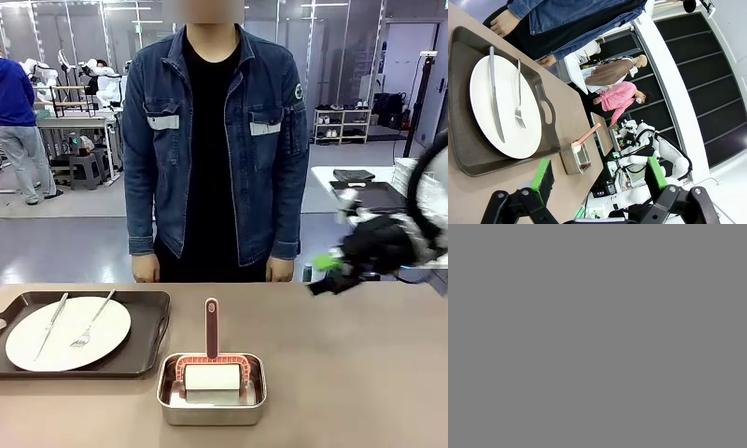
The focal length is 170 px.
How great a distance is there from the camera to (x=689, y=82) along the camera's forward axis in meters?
4.347

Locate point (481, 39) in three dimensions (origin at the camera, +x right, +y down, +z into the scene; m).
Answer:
(-0.257, -0.168, 0.288)

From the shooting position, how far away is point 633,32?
5.024 meters

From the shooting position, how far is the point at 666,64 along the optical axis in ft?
14.820

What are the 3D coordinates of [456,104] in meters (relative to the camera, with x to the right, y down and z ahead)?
(-0.246, -0.018, 0.224)

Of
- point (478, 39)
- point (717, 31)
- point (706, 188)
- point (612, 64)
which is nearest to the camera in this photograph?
point (478, 39)

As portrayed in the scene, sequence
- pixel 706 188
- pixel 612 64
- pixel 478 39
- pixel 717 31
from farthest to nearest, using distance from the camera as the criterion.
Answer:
pixel 717 31 > pixel 706 188 > pixel 612 64 > pixel 478 39

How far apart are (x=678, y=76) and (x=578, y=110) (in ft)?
14.081

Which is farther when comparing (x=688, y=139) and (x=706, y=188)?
(x=688, y=139)

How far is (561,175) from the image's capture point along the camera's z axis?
0.539 meters

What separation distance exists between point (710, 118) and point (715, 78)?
1230 mm

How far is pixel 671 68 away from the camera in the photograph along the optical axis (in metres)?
4.475

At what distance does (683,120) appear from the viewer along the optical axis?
4280 millimetres

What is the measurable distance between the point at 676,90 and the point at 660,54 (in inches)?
46.52

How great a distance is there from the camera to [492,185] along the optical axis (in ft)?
0.816

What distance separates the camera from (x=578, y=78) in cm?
156.6

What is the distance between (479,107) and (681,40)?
561.2 cm

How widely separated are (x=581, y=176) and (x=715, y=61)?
549.4 cm

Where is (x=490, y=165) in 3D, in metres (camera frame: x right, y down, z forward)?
(-0.195, 0.093, 0.262)

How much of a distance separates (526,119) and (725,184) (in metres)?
4.600

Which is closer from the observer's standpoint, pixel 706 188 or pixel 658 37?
pixel 706 188

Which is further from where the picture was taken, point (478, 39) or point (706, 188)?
point (706, 188)

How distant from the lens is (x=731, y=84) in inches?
158.93
